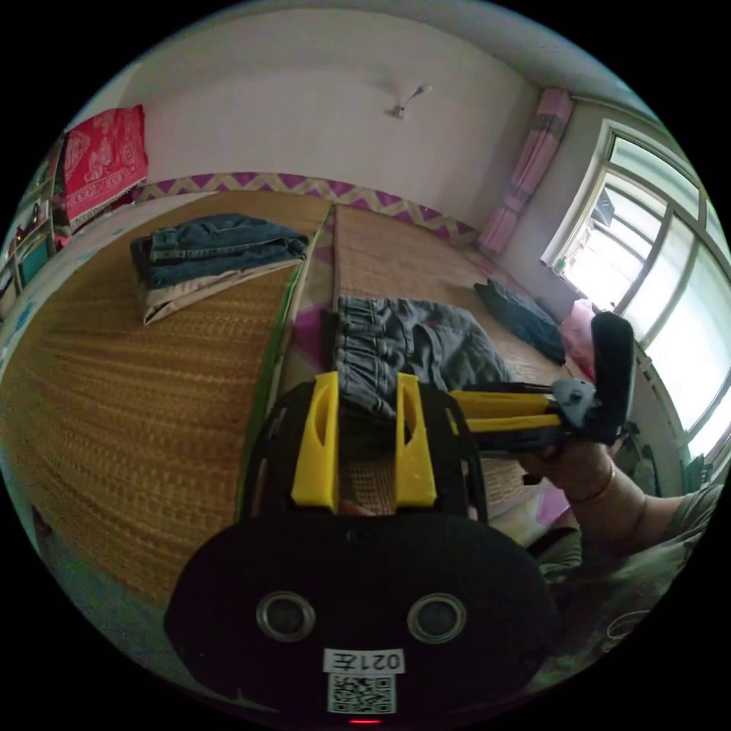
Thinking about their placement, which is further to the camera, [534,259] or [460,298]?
[534,259]

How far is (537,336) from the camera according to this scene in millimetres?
772

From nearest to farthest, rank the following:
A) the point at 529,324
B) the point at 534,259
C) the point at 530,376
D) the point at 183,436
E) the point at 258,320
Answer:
the point at 183,436 → the point at 258,320 → the point at 530,376 → the point at 529,324 → the point at 534,259

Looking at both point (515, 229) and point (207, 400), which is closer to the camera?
point (207, 400)

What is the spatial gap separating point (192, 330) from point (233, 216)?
19.49 inches

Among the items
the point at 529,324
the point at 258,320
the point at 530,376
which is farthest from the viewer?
the point at 529,324

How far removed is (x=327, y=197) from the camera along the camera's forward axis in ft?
5.401

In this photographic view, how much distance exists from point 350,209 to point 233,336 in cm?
175.1

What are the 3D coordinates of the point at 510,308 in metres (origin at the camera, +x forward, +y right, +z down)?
(0.779, 0.602, -0.275)

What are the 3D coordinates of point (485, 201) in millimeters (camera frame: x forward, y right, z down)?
(1715, 1280, -1888)

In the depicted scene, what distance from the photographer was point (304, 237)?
54.3 centimetres

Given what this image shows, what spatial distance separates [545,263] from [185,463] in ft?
8.159

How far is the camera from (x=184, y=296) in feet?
1.106

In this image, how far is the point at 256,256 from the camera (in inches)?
18.22

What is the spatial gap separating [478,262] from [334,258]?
58.44 inches

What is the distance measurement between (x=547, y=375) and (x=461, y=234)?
213.0 cm

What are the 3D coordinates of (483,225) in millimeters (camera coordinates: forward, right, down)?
(1936, 1314, -1704)

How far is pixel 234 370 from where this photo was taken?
0.311 metres

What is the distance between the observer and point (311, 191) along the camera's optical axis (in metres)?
1.571

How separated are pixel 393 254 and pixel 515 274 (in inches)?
63.73

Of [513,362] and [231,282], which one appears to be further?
[513,362]

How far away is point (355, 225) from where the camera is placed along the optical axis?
1.153 metres

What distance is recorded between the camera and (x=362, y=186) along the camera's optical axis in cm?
160.6
